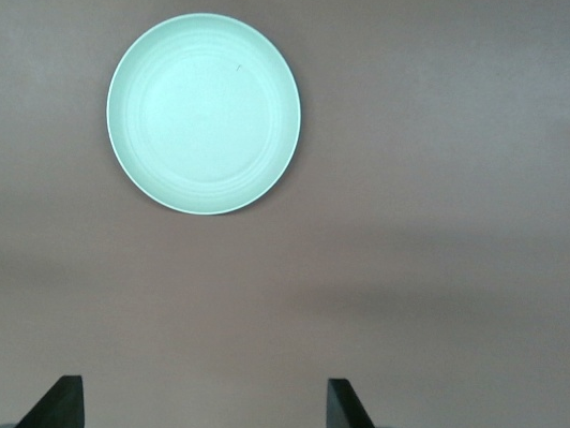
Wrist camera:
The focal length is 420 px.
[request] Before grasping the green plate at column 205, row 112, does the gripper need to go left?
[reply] yep
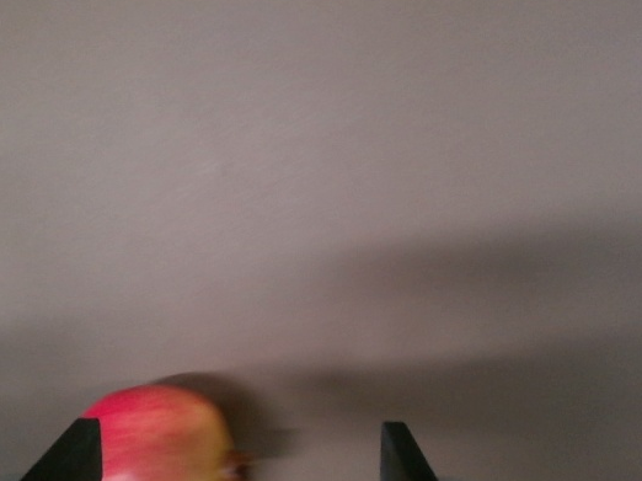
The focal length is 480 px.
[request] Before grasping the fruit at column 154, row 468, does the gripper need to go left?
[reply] yep
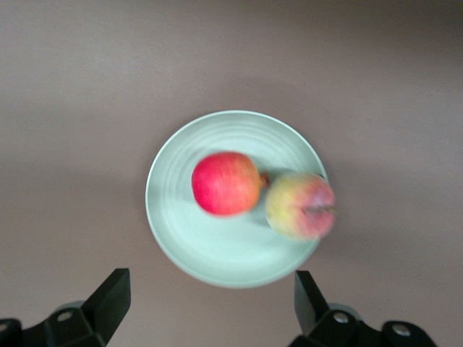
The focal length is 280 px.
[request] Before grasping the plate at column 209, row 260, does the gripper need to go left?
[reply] yep
